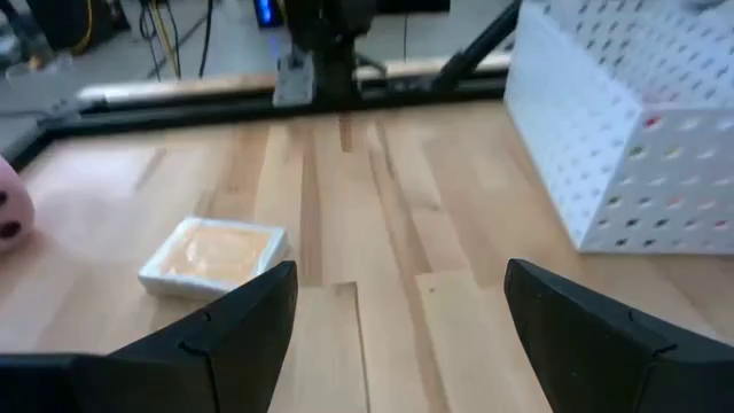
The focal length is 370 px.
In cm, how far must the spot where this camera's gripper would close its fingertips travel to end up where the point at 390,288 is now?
16.9

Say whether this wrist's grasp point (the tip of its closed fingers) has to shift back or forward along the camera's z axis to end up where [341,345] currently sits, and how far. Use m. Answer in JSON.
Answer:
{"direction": "forward", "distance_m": 0.131}

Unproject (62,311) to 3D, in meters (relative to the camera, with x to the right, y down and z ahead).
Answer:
(-0.226, 0.074, 0.270)

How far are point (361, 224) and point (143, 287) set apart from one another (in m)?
0.18

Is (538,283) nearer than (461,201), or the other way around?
(538,283)

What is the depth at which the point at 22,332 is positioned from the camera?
0.844ft

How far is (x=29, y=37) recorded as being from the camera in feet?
12.01

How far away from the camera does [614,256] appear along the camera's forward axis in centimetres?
28.9

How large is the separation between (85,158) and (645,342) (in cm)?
53.6

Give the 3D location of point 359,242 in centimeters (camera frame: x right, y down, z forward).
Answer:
(-0.9, 2.7, 31.1)

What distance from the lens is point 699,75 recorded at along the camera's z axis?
33.2cm

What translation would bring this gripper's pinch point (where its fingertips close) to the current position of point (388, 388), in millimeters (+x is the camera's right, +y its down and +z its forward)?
(0, 86, 109)

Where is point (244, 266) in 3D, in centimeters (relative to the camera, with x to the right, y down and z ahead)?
(-9.1, 4.1, 27.0)

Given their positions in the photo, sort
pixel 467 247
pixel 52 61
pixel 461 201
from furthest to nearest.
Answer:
1. pixel 52 61
2. pixel 461 201
3. pixel 467 247

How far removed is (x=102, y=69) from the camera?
10.779 feet

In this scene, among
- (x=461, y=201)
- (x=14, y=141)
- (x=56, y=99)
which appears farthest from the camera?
(x=56, y=99)

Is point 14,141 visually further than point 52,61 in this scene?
No

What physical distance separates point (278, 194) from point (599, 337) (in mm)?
327

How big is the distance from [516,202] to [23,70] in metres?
4.60

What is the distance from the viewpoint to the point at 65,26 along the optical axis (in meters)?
3.48

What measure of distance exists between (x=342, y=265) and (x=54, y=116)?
0.46 metres

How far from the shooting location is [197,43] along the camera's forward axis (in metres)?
3.46

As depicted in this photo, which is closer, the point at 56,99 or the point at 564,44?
the point at 564,44

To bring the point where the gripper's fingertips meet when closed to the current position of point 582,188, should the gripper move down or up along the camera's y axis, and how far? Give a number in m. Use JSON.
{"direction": "up", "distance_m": 0.035}

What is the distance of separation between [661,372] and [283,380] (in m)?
0.21

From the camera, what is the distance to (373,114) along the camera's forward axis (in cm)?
48.8

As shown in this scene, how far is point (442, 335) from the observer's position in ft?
0.80
